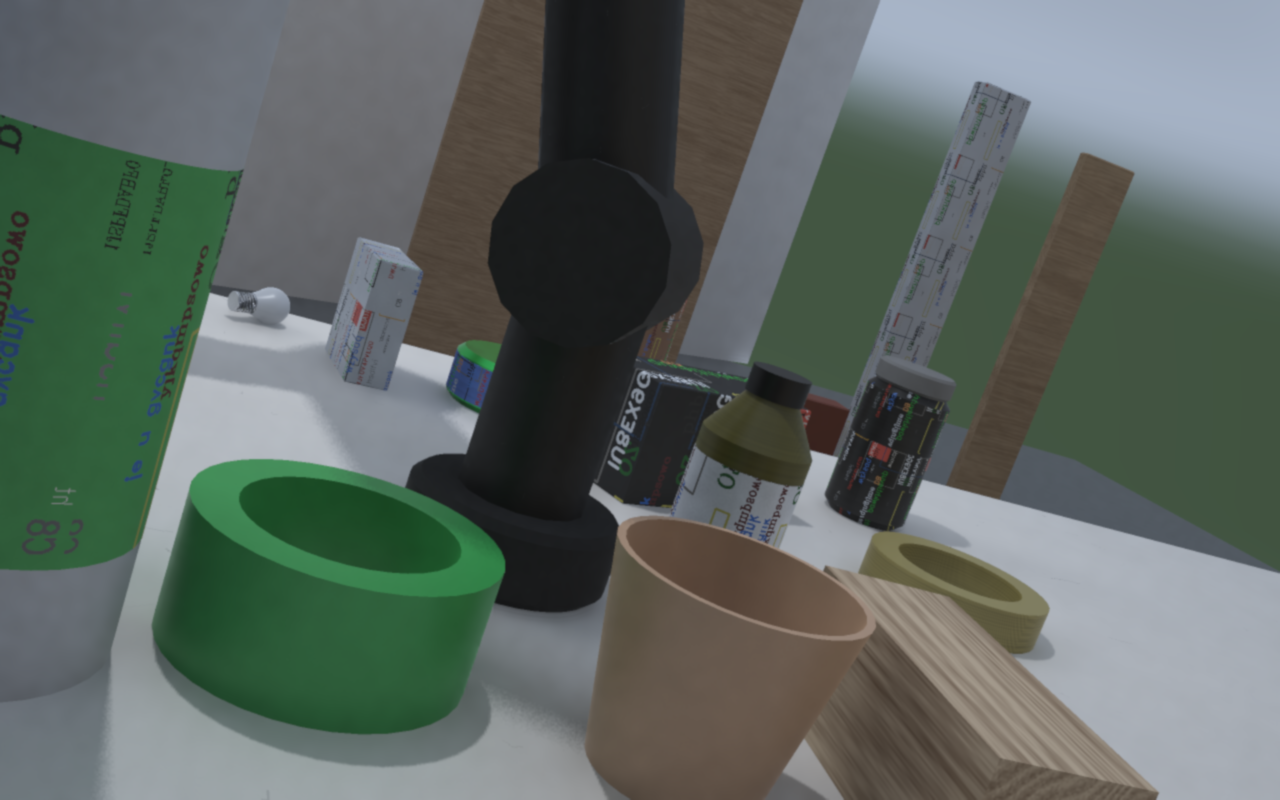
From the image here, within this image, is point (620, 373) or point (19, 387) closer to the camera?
point (19, 387)

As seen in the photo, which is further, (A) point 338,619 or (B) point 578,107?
(B) point 578,107

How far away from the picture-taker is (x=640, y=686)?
40.1 centimetres

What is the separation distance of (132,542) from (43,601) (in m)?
0.032

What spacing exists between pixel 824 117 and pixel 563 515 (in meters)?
5.323

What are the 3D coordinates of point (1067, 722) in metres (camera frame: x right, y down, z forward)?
(0.148, 0.111, 0.438)

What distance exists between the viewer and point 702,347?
5.630 m

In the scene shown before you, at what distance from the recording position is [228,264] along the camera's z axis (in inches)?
148.18

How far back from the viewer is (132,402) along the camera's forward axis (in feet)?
1.121

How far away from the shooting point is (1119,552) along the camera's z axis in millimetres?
1112

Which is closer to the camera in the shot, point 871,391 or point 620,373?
point 620,373

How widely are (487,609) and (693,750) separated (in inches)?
3.23

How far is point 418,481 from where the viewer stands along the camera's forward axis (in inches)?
21.40

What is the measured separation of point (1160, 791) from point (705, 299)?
16.310 ft

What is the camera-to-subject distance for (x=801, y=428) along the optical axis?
0.609 meters

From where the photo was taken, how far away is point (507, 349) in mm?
540

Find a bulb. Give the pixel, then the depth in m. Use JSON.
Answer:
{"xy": [261, 304], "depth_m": 0.847}

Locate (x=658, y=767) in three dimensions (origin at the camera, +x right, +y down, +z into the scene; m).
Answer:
(0.006, 0.117, 0.403)
